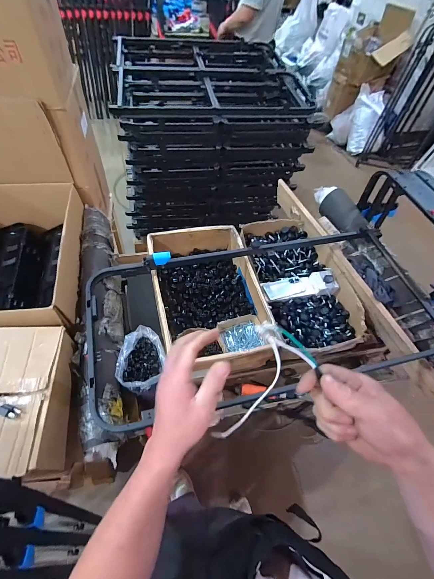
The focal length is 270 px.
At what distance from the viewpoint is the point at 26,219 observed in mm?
1146

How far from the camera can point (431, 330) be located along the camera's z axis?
0.864 metres

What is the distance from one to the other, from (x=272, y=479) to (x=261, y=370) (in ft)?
2.511

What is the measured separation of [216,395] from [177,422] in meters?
0.058

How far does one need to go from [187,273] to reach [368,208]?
2.690ft

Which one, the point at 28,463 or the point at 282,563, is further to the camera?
the point at 28,463

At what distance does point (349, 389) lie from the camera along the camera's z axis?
31.8cm

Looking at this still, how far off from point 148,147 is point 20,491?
151.5cm

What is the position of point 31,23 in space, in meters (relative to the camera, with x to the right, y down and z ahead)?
(-0.439, -0.620, 0.647)

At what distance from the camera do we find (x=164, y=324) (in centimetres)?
77.6

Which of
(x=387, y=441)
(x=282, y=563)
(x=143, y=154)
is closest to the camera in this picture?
(x=387, y=441)

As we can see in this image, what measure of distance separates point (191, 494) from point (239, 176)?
2.280m

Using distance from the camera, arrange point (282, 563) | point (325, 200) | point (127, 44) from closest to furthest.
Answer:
point (282, 563)
point (325, 200)
point (127, 44)

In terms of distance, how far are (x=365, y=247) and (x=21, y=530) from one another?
1.283 metres

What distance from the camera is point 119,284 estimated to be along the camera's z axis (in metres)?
0.875

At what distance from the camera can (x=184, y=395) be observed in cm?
32.0

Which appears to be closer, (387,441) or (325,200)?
(387,441)

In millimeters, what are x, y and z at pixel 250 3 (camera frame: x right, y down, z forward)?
(212, -1933, 1987)

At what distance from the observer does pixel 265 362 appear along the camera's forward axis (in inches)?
36.62

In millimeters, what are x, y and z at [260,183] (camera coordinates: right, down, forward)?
(322, -803, 2156)

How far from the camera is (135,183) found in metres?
1.596

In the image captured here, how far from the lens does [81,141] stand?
0.916m

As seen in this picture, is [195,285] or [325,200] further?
[325,200]
